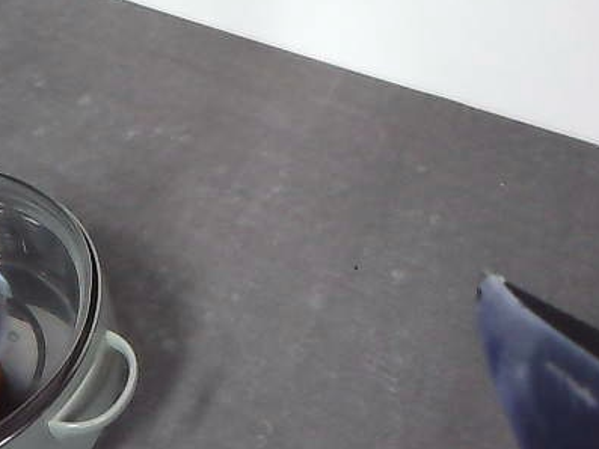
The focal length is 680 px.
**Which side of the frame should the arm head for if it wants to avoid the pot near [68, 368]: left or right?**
right

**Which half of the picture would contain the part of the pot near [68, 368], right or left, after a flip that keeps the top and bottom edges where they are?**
right

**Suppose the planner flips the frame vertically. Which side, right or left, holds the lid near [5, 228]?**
left

